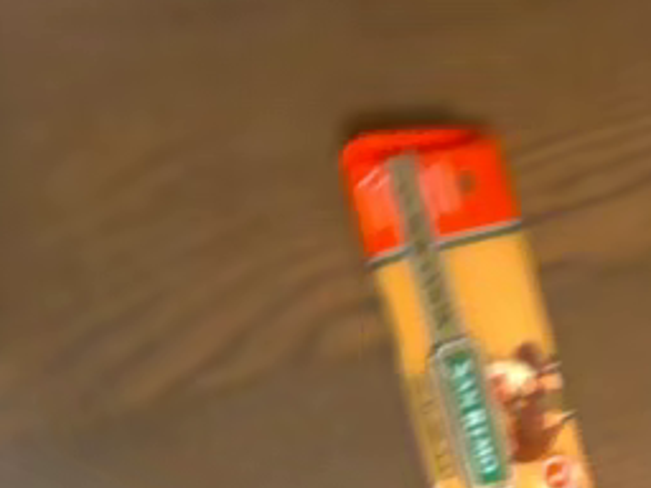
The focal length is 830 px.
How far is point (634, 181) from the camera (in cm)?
50.2
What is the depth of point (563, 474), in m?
0.43
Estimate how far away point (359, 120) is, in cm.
46.7
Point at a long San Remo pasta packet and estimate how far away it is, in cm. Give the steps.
Location: (428, 186)
Opposite edges: (419, 433), (562, 396)
Size in the image = √((562 - 419)² + (433 - 396)²) = 148 px
Actual size ≈ 7.8 cm
Distance = focal length × actual size / size in the image = 830 × 7.8 / 148 = 43.7 cm
